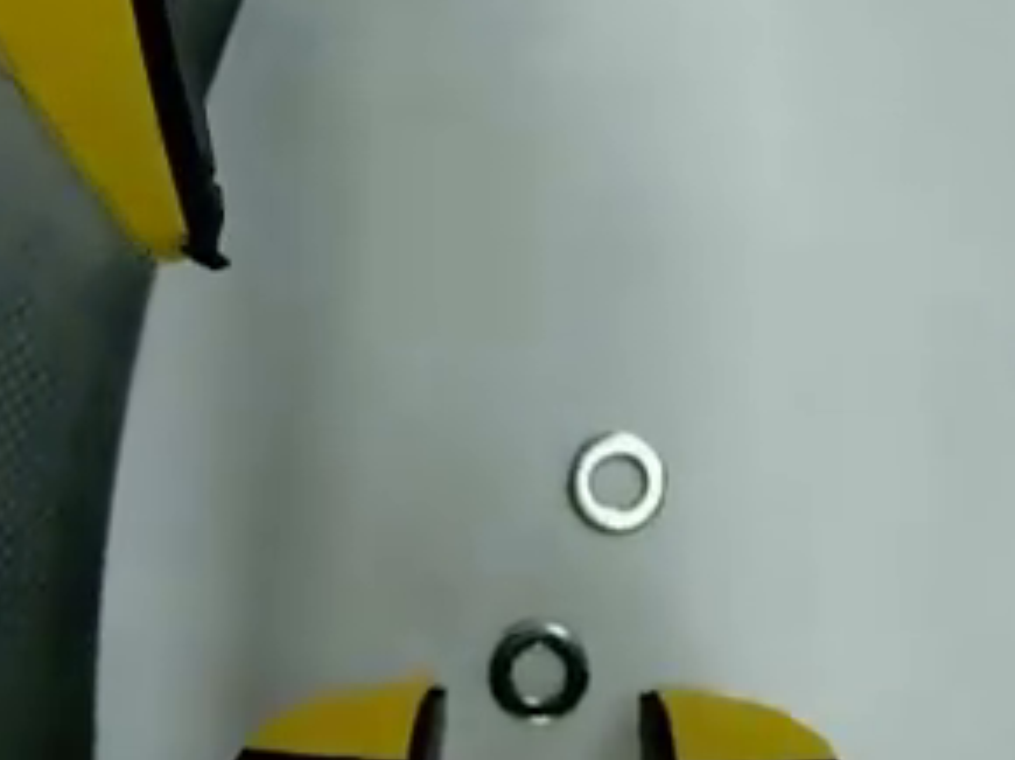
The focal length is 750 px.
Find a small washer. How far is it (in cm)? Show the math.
Position in the image: (617, 450)
Edge pixels: (617, 432), (617, 534)
Span in the image = 534 - 432 = 102 px
Actual span: about 2.0 cm
Distance = focal length * actual span / span in the image = 750 * 2.0 / 102 = 14.7 cm
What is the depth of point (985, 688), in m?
0.126
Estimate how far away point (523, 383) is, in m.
0.149
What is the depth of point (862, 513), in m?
0.138
